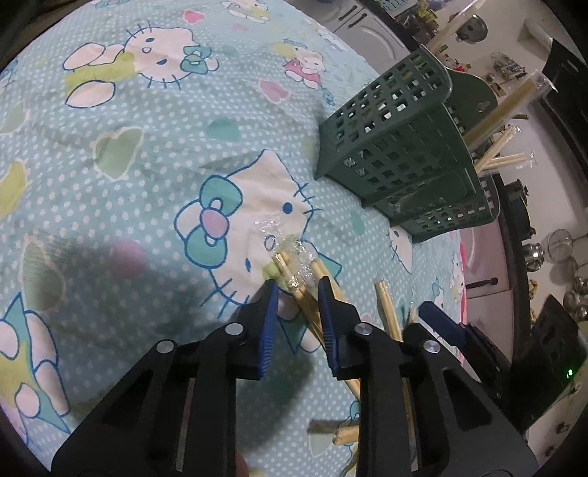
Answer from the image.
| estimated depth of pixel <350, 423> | 4.8 in |
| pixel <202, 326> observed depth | 3.6 in |
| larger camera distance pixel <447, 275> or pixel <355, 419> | Pixel <447, 275> |
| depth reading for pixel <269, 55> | 7.0 in |
